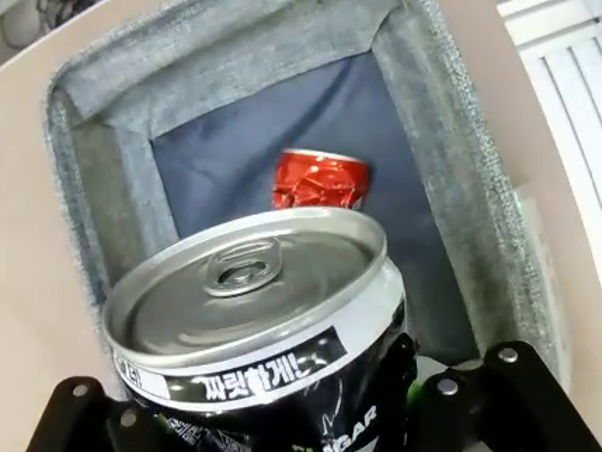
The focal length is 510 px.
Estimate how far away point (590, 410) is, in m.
0.270
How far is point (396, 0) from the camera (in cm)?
27.9
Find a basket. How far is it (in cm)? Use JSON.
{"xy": [97, 156], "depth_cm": 30.6}
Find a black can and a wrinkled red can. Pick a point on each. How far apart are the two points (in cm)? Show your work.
Black can: pixel (257, 382), depth ≈ 9.2 cm
Wrinkled red can: pixel (320, 178), depth ≈ 26.8 cm
Difference across the image ≈ 5.2 cm
Depth difference = 26.8 - 9.2 = 17.6 cm
Distance = √(difference across the image² + depth difference²) = √(5.2² + 17.6²) = 18.4 cm
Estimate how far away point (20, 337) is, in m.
0.376
